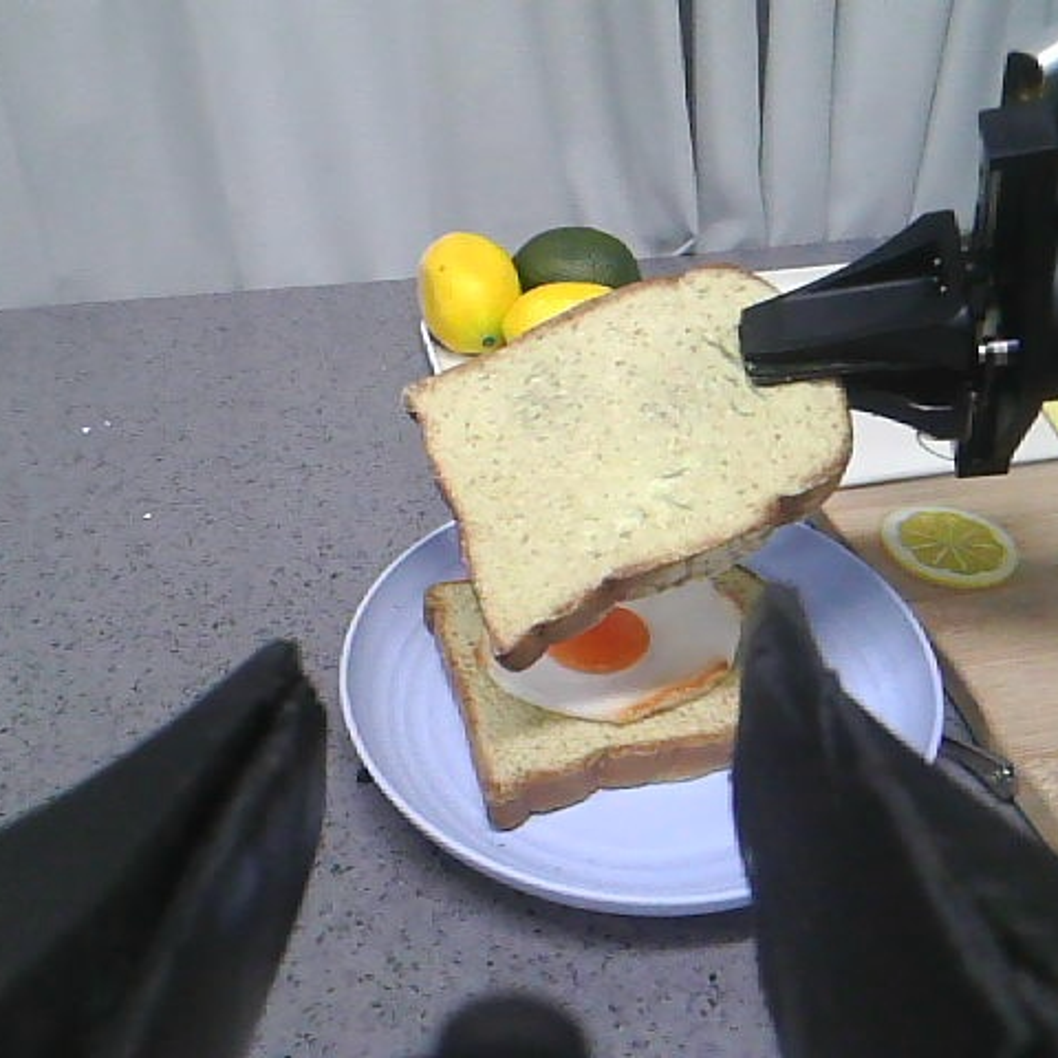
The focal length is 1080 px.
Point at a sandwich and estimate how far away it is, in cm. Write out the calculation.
Pixel: (609, 457)
Endpoints: (580, 307), (708, 770)
Size in pixels = √((708 − 580)² + (770 − 307)²) = 480 px
True size ≈ 17.3 cm
Depth = focal length × true size / size in pixels = 1080 × 17.3 / 480 = 38.9 cm
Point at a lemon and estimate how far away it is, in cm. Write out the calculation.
Pixel: (957, 549)
Endpoints: (884, 547), (1015, 547)
Size in pixels = 1015 − 884 = 131 px
True size ≈ 5.8 cm
Depth = focal length × true size / size in pixels = 1080 × 5.8 / 131 = 47.8 cm
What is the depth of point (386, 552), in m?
0.514
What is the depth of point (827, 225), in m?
0.859
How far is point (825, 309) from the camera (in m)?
0.360
